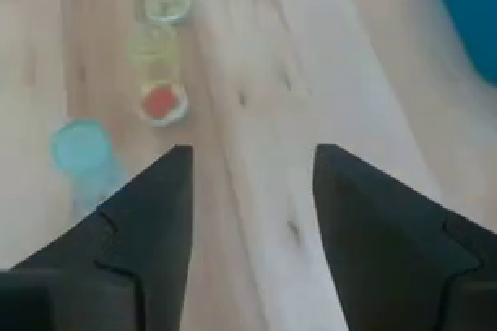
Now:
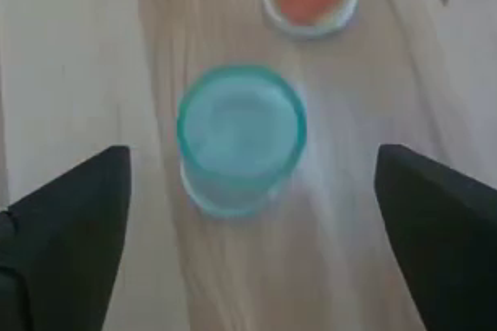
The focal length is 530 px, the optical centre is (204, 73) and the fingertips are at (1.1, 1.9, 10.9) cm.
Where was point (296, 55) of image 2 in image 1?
[152, 138]
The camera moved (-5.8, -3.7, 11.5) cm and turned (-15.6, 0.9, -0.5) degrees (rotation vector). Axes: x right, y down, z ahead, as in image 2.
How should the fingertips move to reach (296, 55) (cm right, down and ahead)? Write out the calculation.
In image 1: (152, 138)
Lens distortion: small
Without the rotation = (152, 138) rotated by (15.6, -0.9, 0.5) degrees = (143, -8)
Parallax in x = 143 - 296 = -153 px
Pixels from centre = 143 - 204 = -61 px
Depth = (focal length * move right - pixels from centre * move ahead) / parallax = (530 * (-5.8) - (-61) * 11.5) / (-153) = (-3074 - (-701.5)) / (-153) = -2372.5 / (-153) = 15.5 cm
Right of the camera = (x - centre x) * depth / focal length = (296 - 204) * 15.5 / 530 = 2.7 cm
Down from the camera = (y - centre y) * depth / focal length = (55 - 73) * 15.5 / 530 = -0.5 cm
From the fingertips = (right, down, depth) - fingertips = (2.7, -0.5, 15.5) - (1.1, 1.9, 10.9) = (1.6, -2.4, 4.6) cm
If I closed now, would that point be between the fingertips? no
